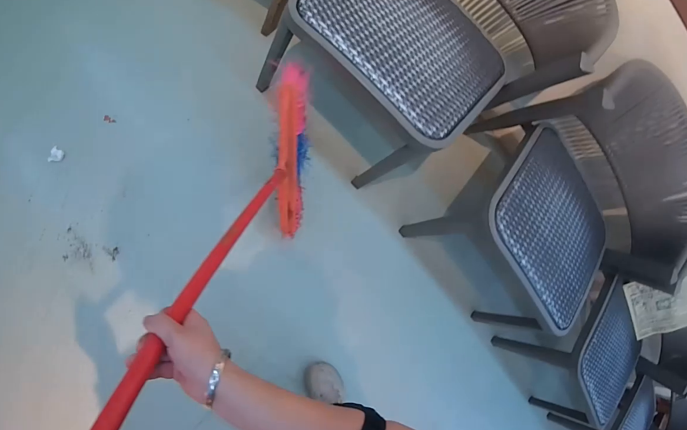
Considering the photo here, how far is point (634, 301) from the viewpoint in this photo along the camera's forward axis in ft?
3.135

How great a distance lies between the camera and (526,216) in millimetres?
795

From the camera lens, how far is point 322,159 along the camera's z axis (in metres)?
1.051

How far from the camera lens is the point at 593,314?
90.3 cm

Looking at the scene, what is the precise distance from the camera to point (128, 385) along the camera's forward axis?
23.8cm

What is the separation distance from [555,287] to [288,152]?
0.736 metres

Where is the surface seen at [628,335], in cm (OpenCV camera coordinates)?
(108.3, 37.9, 98.7)

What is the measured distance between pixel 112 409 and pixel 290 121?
627mm

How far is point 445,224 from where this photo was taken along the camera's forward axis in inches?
46.29

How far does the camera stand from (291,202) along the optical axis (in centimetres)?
83.8

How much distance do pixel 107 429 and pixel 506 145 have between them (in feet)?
4.785

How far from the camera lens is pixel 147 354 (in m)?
0.272

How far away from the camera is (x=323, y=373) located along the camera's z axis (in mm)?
899

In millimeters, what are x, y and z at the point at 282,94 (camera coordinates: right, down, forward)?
(-124, -258, 727)

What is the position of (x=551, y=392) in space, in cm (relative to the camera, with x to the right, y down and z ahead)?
(92.3, 71.7, 123.9)

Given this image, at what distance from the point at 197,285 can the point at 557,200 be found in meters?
0.888
